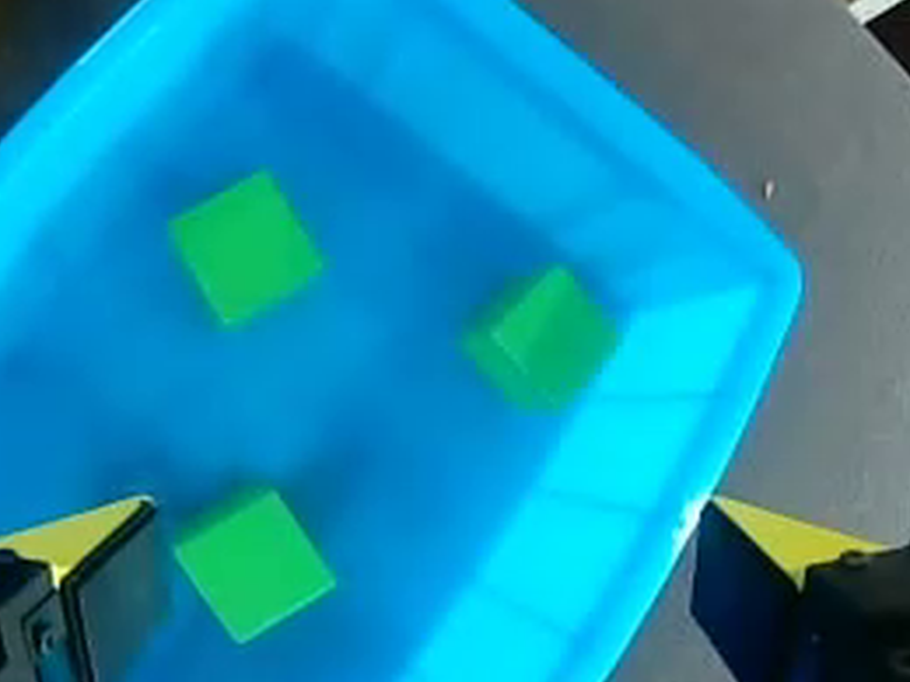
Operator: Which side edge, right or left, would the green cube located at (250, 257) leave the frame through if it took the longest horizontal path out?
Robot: right
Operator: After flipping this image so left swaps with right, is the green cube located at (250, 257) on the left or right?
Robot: right
